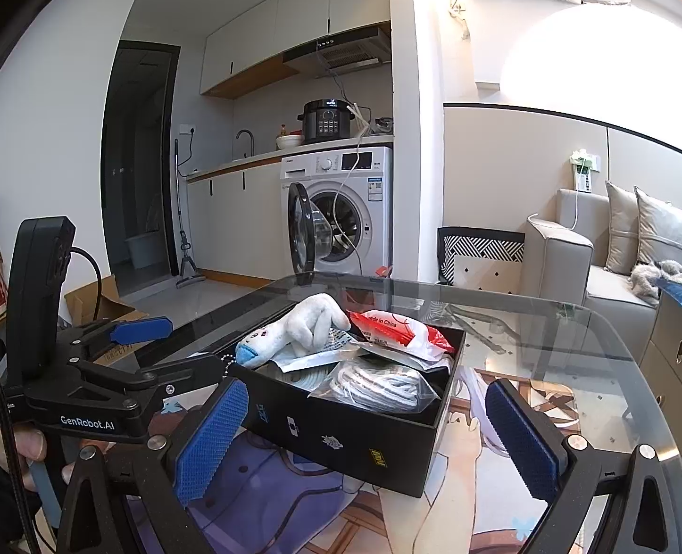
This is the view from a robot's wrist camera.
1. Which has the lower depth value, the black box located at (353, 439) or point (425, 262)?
black box located at (353, 439)
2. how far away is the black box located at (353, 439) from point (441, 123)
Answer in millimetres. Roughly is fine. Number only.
1742
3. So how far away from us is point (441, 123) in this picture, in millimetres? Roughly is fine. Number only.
1457
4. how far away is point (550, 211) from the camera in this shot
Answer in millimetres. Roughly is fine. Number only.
1297
